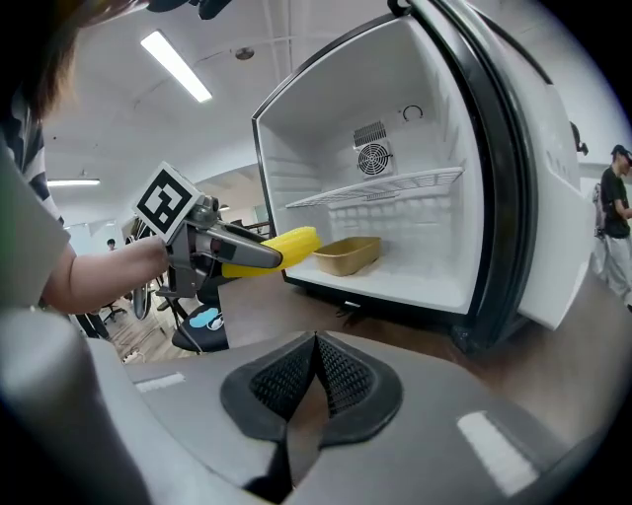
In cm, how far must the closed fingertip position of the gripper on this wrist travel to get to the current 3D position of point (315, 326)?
17.1

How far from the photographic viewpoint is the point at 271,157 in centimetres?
32.6

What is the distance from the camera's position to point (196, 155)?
2.00 metres

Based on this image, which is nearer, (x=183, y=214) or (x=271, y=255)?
(x=183, y=214)

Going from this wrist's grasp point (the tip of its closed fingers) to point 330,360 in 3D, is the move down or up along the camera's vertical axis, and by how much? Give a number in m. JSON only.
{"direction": "down", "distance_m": 0.018}

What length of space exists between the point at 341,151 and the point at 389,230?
0.896ft

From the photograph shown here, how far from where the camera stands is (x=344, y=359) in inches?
3.03

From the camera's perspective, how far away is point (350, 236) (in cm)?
46.7

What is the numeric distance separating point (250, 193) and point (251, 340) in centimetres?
448.8

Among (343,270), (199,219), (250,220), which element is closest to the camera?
(199,219)

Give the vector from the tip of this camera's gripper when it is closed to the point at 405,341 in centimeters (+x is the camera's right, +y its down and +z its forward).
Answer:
(13.7, 7.7, 7.5)

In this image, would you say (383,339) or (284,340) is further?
(383,339)

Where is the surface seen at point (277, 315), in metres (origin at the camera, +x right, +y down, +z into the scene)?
(-0.085, 0.136, 0.309)

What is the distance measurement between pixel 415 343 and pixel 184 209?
330 mm

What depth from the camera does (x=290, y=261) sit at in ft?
0.68

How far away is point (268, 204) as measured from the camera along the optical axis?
0.35 m

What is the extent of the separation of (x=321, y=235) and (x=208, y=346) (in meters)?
0.86

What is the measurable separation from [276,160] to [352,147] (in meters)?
0.22

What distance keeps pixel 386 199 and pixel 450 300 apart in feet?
0.95

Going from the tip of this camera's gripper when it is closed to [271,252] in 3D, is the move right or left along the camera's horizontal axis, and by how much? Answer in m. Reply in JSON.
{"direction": "left", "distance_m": 0.050}

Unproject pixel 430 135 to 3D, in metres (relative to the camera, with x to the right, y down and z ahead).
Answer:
(0.253, -0.264, 0.233)

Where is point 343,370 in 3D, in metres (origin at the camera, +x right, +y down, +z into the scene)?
(0.016, 0.070, 0.076)

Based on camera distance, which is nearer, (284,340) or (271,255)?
(284,340)

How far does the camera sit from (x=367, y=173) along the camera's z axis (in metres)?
0.36

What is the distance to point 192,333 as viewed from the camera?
688 mm

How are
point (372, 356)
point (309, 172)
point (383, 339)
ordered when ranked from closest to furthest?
point (372, 356) → point (383, 339) → point (309, 172)

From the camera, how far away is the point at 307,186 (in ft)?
1.37
